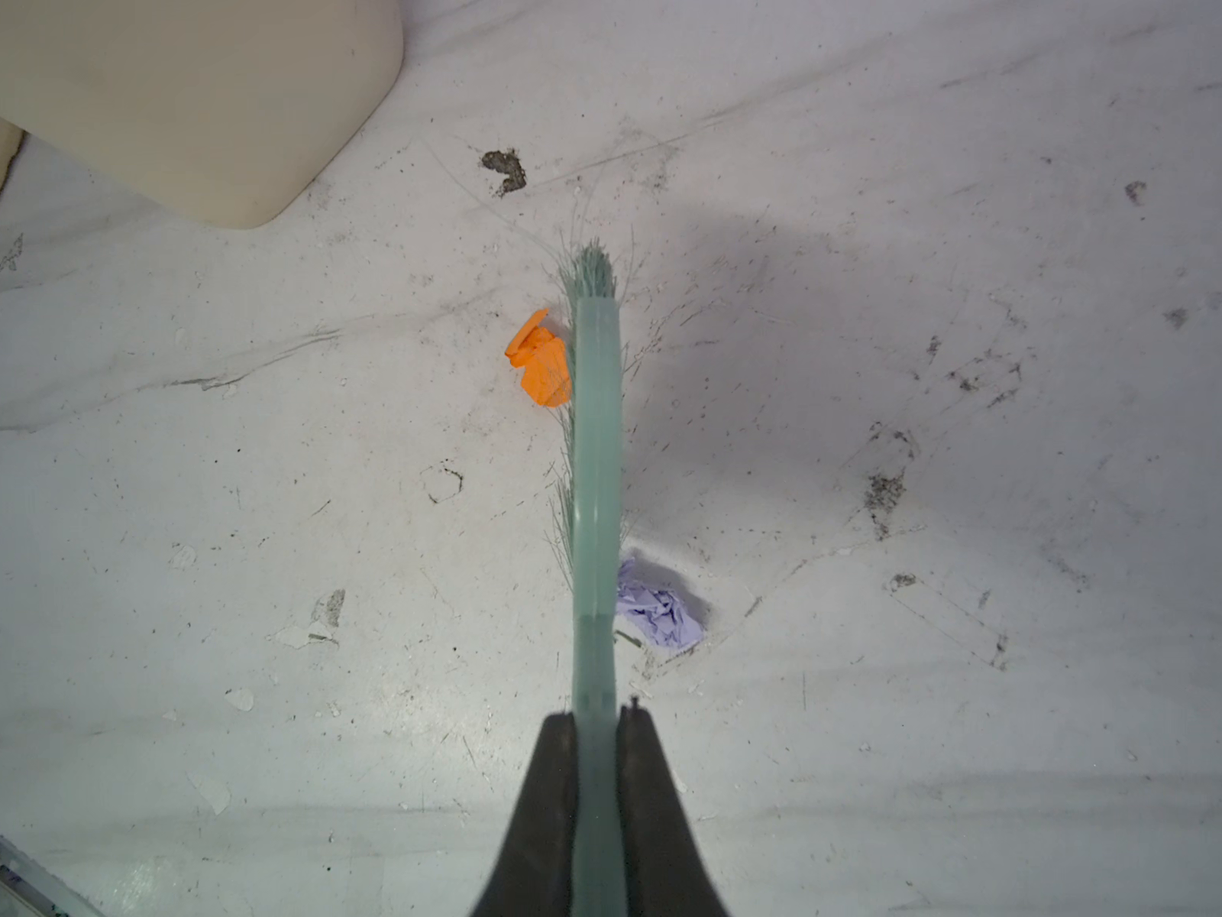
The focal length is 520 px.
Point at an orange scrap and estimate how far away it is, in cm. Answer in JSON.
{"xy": [537, 351], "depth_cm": 26.0}
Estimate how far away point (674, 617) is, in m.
0.233
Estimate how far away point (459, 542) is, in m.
0.268
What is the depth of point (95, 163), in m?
0.249
